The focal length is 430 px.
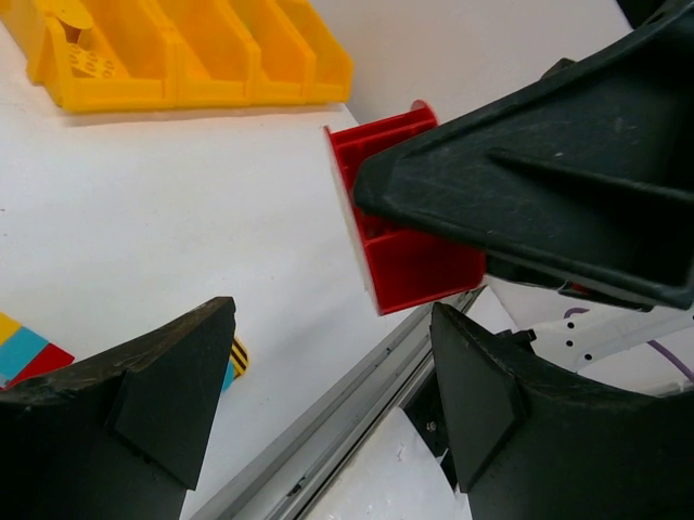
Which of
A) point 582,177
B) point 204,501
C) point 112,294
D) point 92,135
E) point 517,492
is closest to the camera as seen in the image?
point 517,492

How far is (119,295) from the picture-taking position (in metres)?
0.36

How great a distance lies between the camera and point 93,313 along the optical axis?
0.34m

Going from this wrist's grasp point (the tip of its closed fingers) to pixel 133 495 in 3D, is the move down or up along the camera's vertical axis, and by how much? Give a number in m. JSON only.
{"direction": "down", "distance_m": 0.029}

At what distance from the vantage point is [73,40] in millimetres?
439

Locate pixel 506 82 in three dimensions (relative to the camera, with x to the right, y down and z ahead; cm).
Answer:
(25.9, -29.3, 68.4)

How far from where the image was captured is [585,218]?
103mm

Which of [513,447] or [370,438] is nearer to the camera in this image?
[513,447]

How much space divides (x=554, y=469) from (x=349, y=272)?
0.51 metres

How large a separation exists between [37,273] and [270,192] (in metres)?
0.28

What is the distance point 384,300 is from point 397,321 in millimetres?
480

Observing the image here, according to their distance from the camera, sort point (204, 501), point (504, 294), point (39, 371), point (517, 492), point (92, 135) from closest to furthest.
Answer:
point (517, 492) < point (39, 371) < point (204, 501) < point (92, 135) < point (504, 294)

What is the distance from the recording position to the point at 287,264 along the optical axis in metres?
0.50

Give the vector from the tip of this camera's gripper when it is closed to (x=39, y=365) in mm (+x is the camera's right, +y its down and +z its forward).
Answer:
(-192, 49, 122)

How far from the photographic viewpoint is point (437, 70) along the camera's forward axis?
0.74m

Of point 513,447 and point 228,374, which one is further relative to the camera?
point 228,374

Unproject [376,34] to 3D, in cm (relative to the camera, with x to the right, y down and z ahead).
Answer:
(5.5, -42.5, 78.2)

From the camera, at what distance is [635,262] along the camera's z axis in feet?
0.34

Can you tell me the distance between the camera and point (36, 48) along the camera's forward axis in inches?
14.88

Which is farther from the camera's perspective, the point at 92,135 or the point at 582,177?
the point at 92,135

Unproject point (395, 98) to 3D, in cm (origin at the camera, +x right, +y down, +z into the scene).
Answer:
(9.1, -31.2, 79.9)

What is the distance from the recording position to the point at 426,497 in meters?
0.46

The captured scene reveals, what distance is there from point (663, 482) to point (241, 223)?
0.47m

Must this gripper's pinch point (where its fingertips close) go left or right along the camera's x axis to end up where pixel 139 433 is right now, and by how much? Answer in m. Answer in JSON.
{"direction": "left", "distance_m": 0.035}

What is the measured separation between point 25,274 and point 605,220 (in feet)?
1.23

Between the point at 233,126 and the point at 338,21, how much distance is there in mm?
406

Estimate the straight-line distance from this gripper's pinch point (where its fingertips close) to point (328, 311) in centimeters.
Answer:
36.2
